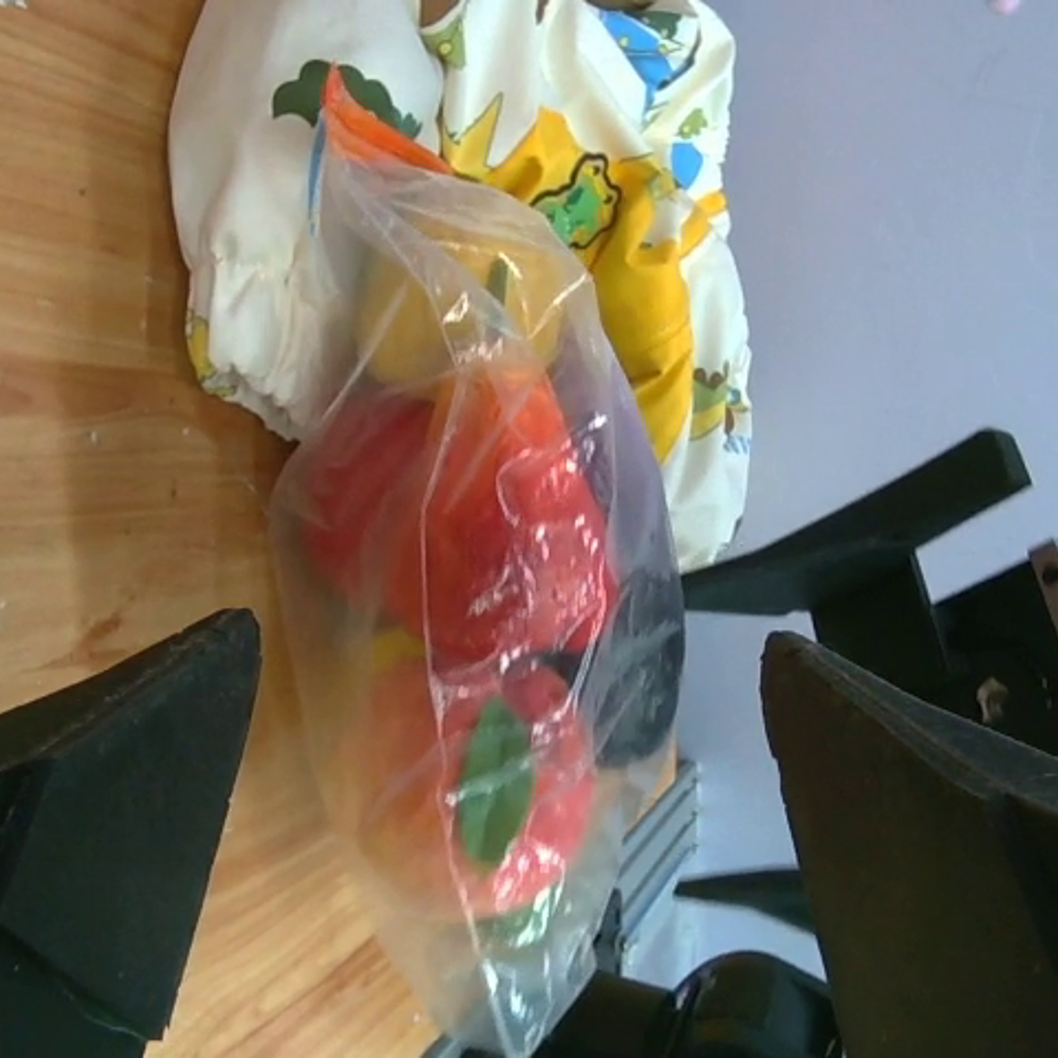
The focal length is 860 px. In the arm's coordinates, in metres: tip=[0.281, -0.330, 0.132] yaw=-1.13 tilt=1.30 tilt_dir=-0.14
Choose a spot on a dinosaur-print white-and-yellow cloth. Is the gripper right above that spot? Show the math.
Dinosaur-print white-and-yellow cloth: pixel (571, 104)
Spot straight below the gripper: (49, 619)
Offset right in the picture ≈ 0.176 m
Offset up in the picture ≈ 0.209 m
Picture right, in the arm's axes = (cos(yaw), sin(yaw)) = (cos(-1.13), sin(-1.13)) = (0.427, -0.904)
Picture up, in the arm's axes = (-sin(yaw), cos(yaw)) = (0.904, 0.427)
Move = offset right * picture right + offset up * picture up = 0.176 * (0.427, -0.904) + 0.209 * (0.904, 0.427) = (0.264, -0.070) m
New position = tip + move = (0.281, -0.330) + (0.264, -0.070) = (0.545, -0.400) m
Distance to move = sqrt(0.264^2 + (-0.070)^2) = 0.273 m
Lined up (within 0.02 m)? 0.273 >= 0.02, so no
